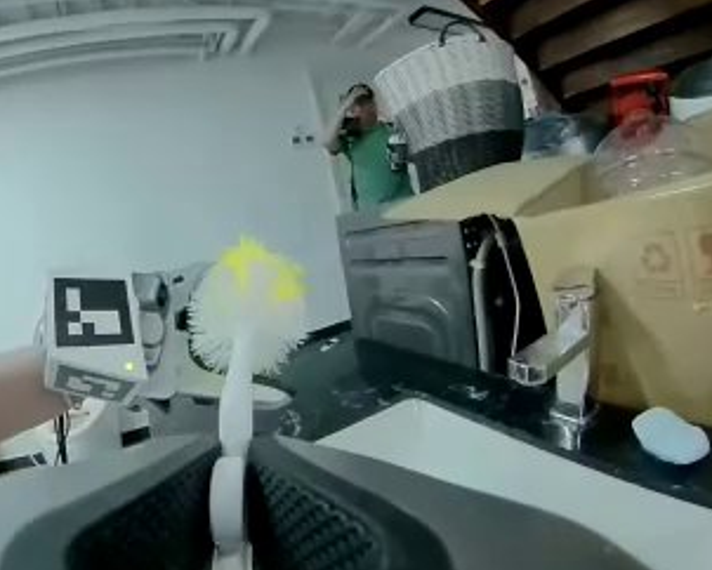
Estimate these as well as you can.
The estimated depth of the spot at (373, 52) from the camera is 106.6 inches.
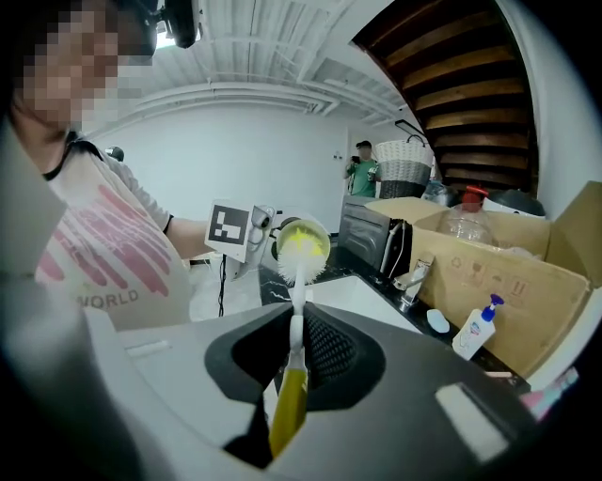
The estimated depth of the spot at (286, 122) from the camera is 71.5 inches.
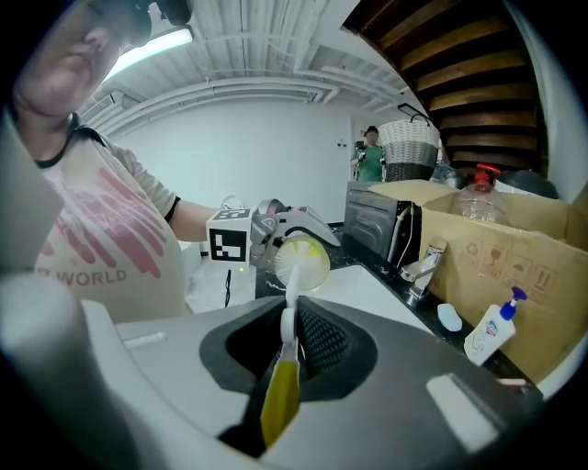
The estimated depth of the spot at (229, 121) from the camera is 64.6 inches.
